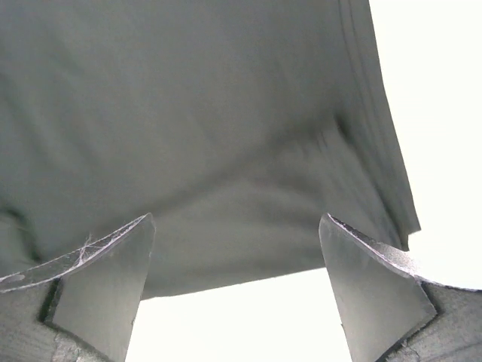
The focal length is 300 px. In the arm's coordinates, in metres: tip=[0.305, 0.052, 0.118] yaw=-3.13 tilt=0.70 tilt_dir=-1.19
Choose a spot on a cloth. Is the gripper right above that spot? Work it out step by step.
Cloth: pixel (212, 136)
Where the gripper would land: (273, 179)
Offset right in the image: about -0.054 m
Offset up in the image: about 0.036 m
Image right, in the arm's axes = (cos(yaw), sin(yaw)) = (cos(-3.13), sin(-3.13)) = (-1.000, -0.012)
Image up, in the arm's axes = (-sin(yaw), cos(yaw)) = (0.012, -1.000)
Move = offset right * image right + offset up * image up = -0.054 * (-1.000, -0.012) + 0.036 * (0.012, -1.000) = (0.054, -0.035) m
Goal = tip + move = (0.305, 0.052) + (0.054, -0.035) = (0.359, 0.017) m
Length of the move = sqrt(0.054^2 + (-0.035)^2) = 0.064 m
Lined up (within 0.02 m)? 0.064 >= 0.02, so no
